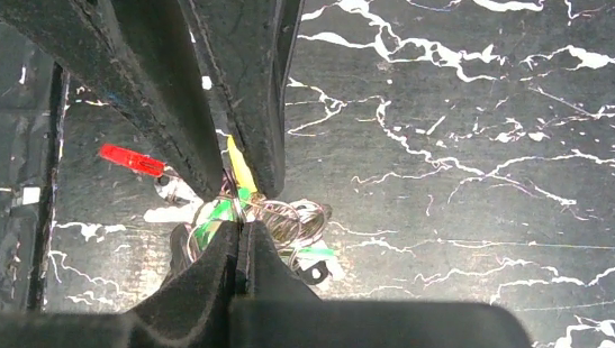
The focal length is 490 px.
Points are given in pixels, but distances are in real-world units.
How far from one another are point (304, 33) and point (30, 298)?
0.778ft

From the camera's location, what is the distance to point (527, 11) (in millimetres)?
342

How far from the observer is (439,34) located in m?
0.332

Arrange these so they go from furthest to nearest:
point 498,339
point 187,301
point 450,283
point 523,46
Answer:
point 523,46
point 450,283
point 187,301
point 498,339

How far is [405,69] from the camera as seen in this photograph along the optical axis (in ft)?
1.066

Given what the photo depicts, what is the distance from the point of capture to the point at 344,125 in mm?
314

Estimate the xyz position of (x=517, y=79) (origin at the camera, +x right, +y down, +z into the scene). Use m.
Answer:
(0.138, -0.063, 0.332)

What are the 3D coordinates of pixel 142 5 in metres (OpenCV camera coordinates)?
(-0.032, -0.033, 0.091)

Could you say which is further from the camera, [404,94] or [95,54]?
[404,94]

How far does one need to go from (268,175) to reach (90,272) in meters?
0.209

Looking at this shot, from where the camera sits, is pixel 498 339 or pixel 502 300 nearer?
pixel 498 339

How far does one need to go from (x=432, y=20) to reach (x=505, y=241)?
0.152 m

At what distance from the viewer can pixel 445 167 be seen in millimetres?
316

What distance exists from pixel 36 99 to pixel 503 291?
1.034 feet

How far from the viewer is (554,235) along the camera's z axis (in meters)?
0.317

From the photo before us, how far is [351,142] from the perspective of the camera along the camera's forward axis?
0.313 m

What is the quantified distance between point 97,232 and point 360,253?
16.0 centimetres

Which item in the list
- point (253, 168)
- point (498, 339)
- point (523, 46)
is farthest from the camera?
point (523, 46)

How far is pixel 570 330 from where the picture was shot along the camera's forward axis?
1.008 ft

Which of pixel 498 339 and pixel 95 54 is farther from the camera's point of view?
pixel 95 54

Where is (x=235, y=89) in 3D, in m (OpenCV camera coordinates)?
(-0.015, -0.017, 0.097)

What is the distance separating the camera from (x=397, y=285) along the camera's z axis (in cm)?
30.0

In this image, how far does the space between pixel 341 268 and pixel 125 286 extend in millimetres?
130
